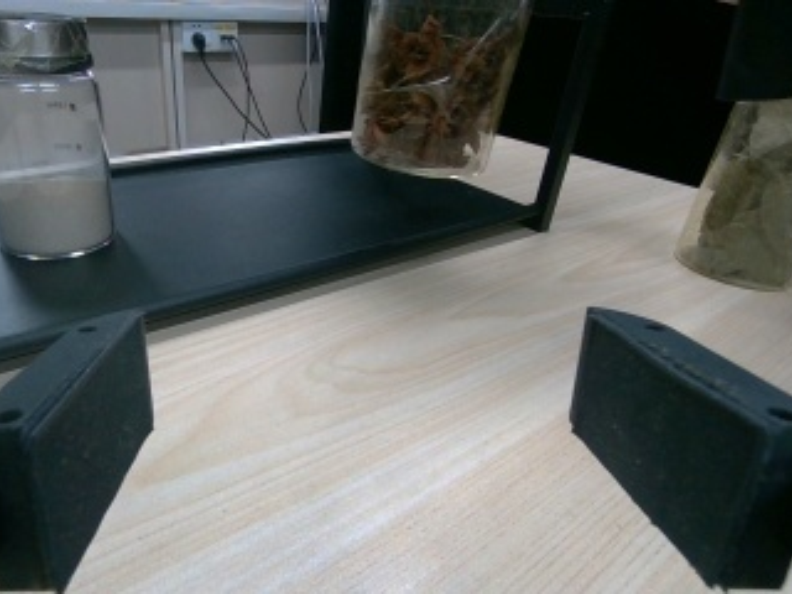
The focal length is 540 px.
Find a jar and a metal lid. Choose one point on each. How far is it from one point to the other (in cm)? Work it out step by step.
Jar: pixel (431, 75), depth ≈ 21.7 cm
Metal lid: pixel (23, 43), depth ≈ 21.7 cm
Gap across the image ≈ 16.6 cm
Depth gap = 21.7 - 21.7 = 0.0 cm
Distance = sqrt(gap across the image^2 + depth gap^2) = sqrt(16.6^2 + 0.0^2) = 16.6 cm
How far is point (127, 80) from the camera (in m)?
1.485
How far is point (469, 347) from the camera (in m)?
0.233
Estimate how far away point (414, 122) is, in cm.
22.9
